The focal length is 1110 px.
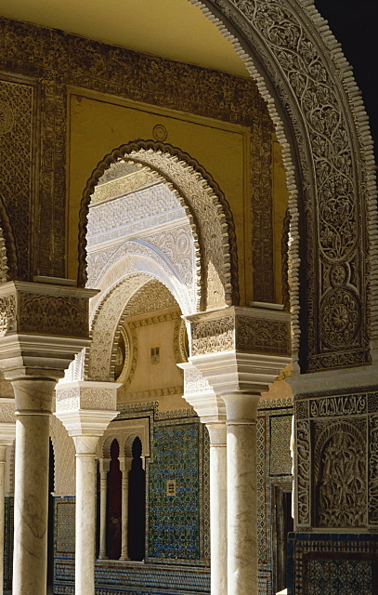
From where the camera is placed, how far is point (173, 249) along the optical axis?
11.0m

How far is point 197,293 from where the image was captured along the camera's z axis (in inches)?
321

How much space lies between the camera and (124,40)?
7.52 meters

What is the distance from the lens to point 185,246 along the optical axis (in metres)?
10.9

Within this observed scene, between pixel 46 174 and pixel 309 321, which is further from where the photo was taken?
pixel 46 174

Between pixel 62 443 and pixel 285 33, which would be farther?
pixel 62 443

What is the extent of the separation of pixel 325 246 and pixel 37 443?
289cm

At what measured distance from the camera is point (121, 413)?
1608 centimetres

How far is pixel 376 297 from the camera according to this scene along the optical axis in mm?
4487

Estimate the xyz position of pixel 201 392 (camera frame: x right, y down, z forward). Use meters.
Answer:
(0.11, 0.89, 10.34)

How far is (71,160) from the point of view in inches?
285

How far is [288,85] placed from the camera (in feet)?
15.7

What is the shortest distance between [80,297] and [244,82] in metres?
2.25

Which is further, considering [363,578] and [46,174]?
[46,174]

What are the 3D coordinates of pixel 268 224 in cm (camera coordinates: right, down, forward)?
(58, -53, 811)

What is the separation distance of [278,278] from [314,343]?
11.1ft

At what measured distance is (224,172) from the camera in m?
8.04

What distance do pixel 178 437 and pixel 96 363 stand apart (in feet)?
11.1

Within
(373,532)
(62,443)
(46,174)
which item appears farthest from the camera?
(62,443)

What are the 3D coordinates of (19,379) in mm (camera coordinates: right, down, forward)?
(-1078, 524, 7069)

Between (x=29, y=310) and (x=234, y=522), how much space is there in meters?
1.98

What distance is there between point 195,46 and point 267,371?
2.32 meters

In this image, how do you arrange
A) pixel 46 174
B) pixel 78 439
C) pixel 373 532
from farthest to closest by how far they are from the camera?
pixel 78 439 > pixel 46 174 > pixel 373 532
